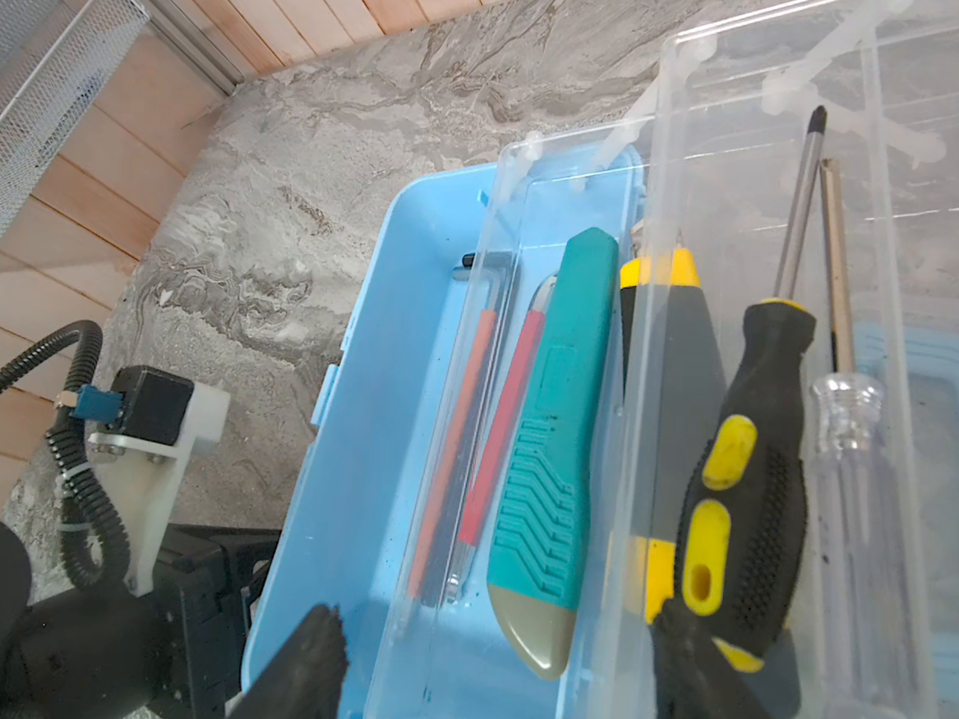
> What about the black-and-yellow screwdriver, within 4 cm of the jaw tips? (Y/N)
N
